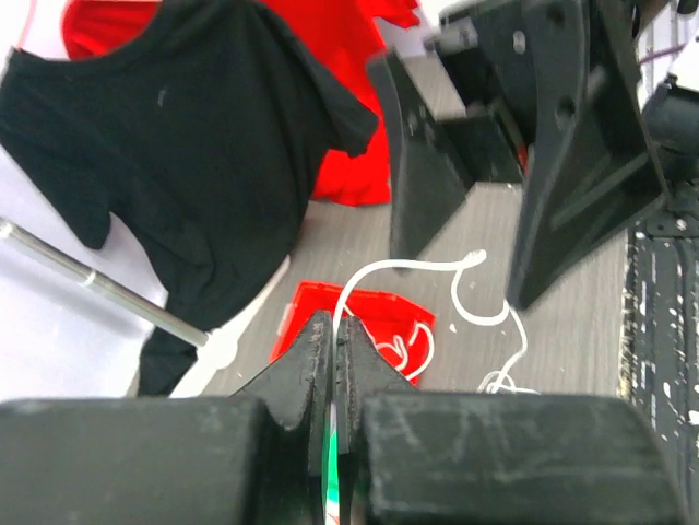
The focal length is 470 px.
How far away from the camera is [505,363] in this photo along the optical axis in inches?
22.50

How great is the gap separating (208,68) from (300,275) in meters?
0.336

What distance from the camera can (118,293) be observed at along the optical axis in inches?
22.10

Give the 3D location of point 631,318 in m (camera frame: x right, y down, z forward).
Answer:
(0.322, 0.064, 0.542)

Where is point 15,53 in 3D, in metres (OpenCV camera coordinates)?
(-0.360, -0.225, 0.497)

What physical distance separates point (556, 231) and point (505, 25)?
0.088 m

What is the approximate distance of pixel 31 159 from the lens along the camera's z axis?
2.011 feet

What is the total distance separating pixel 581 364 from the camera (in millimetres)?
540

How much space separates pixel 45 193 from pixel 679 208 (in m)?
0.824

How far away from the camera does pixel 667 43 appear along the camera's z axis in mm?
628

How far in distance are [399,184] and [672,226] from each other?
465 millimetres

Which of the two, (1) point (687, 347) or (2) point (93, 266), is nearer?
(1) point (687, 347)

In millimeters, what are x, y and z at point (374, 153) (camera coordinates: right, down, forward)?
(40, -180, 784)

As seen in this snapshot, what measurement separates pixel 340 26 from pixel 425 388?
0.551 m

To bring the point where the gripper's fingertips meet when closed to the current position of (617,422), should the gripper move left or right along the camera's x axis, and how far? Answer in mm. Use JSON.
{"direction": "right", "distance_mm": 25}

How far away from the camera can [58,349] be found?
0.686m

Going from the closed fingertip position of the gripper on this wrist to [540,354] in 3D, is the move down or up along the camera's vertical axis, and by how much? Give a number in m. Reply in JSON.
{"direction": "down", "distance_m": 0.091}

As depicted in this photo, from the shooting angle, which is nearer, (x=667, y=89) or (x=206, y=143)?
(x=667, y=89)

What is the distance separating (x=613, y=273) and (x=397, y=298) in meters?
0.262

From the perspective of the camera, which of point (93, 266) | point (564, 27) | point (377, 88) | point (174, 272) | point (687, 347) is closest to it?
point (564, 27)

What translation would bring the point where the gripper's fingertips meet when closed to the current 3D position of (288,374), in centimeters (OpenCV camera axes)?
(-0.6, 0.3, -5.6)

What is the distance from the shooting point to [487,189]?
2.267ft

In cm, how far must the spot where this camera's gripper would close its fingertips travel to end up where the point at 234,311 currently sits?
60.3

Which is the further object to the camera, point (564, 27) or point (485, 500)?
point (564, 27)

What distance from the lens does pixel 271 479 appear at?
0.046 meters

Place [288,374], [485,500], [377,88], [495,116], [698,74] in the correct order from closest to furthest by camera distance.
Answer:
[485,500], [288,374], [495,116], [377,88], [698,74]

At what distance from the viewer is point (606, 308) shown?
556mm
